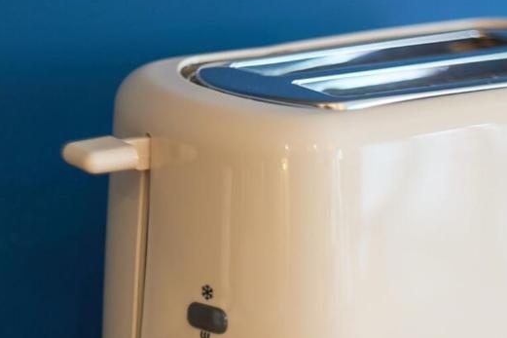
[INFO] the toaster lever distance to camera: 81.1 centimetres.
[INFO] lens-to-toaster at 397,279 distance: 81.0 centimetres.
